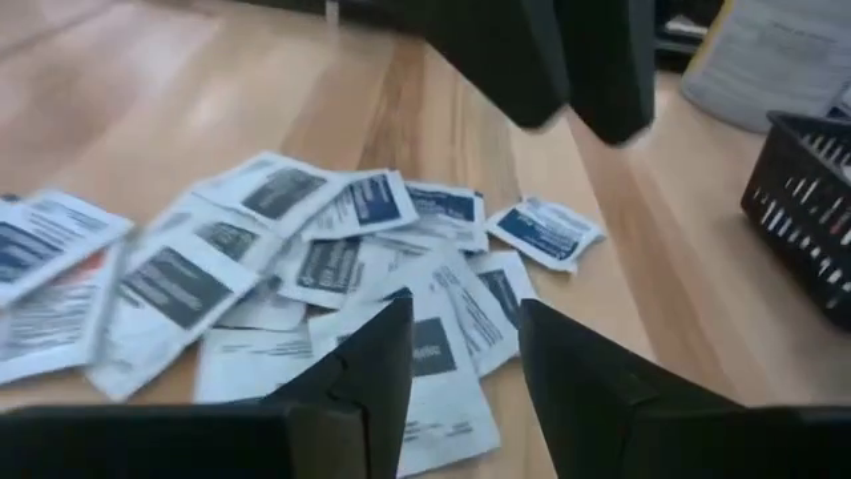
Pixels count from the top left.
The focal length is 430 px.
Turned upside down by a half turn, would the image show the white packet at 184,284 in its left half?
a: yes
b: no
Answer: b
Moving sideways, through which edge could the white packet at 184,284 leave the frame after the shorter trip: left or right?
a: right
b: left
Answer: b
